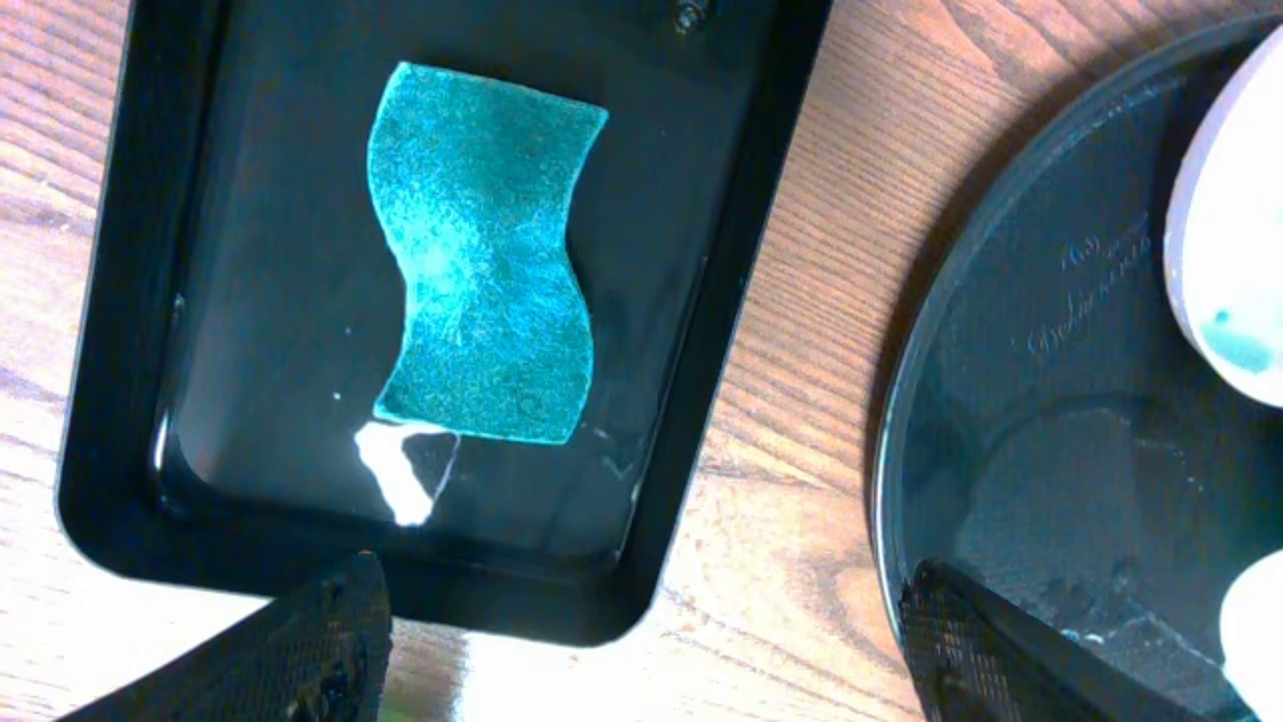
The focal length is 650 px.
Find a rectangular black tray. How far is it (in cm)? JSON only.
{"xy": [243, 333], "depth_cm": 22.3}
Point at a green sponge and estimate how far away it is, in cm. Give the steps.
Pixel: (478, 141)
Opposite edges: (470, 434), (490, 80)
Apparent size = sqrt((490 - 470)**2 + (434 - 80)**2) = 355 px
True size ~ 11.3 cm
Distance from the camera = focal length * true size / apparent size = 650 * 11.3 / 355 = 20.7 cm
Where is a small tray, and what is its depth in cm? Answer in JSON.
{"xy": [1079, 472], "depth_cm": 29.4}
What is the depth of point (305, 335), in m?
0.23
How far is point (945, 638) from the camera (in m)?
0.08
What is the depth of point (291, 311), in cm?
22.5
